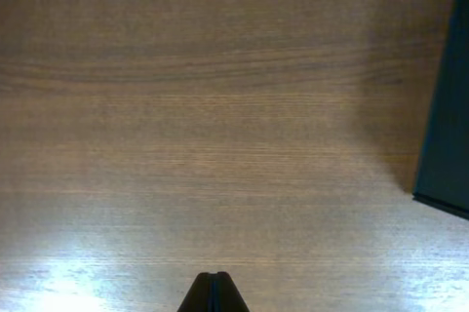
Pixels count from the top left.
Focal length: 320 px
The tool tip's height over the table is 21.0 centimeters.
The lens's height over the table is 29.9 centimeters.
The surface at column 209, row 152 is 0.0 centimeters above the table.
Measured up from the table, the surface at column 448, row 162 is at 4.1 centimeters.
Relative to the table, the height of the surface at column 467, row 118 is 5.1 centimeters.
